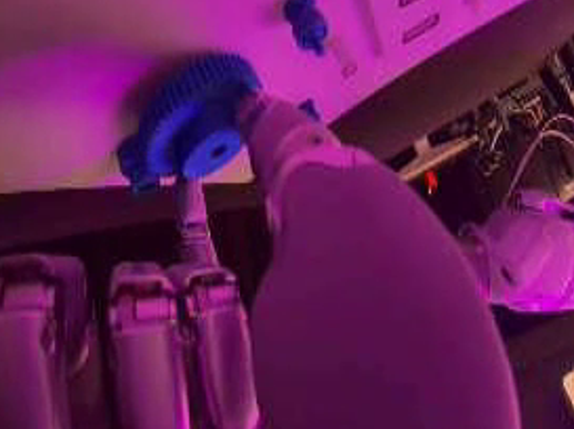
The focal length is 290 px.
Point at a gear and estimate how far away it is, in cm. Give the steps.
Location: (196, 120)
Opposite edges: (133, 185), (250, 67)
Span in the image = √((250 - 133)² + (185 - 67)²) = 166 px
Real span ≈ 7.5 cm
Depth = focal length × real span / span in the image = 290 × 7.5 / 166 = 13.1 cm
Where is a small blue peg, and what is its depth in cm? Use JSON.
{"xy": [308, 15], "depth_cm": 10.0}
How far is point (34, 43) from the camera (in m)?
0.063
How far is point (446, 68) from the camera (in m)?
0.231
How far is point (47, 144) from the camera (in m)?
0.104
